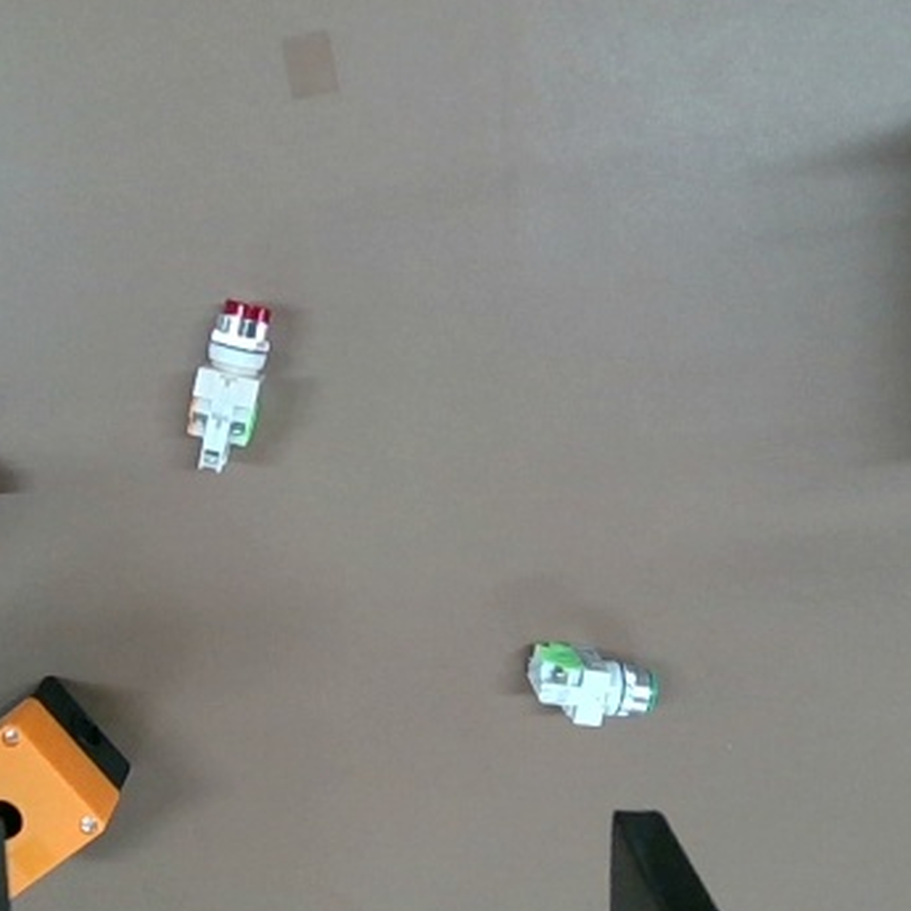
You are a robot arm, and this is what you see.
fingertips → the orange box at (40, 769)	14.8 inches
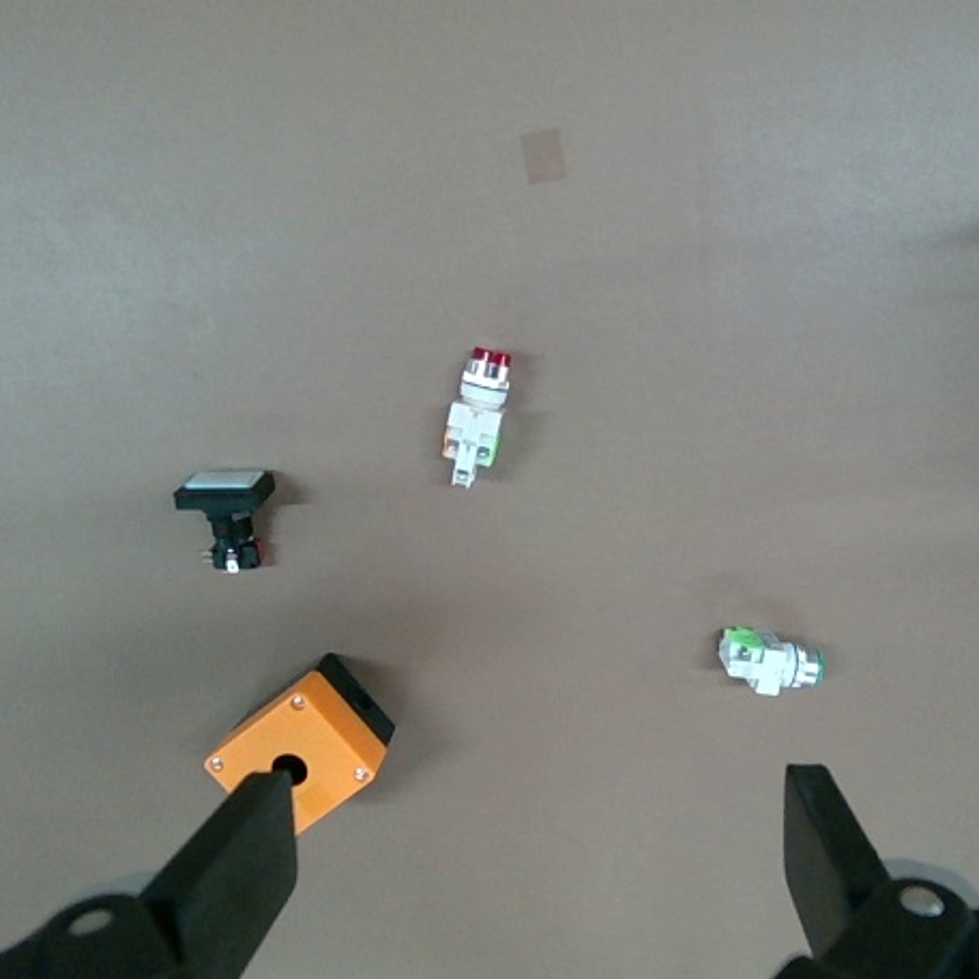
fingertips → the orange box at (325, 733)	14.7 inches
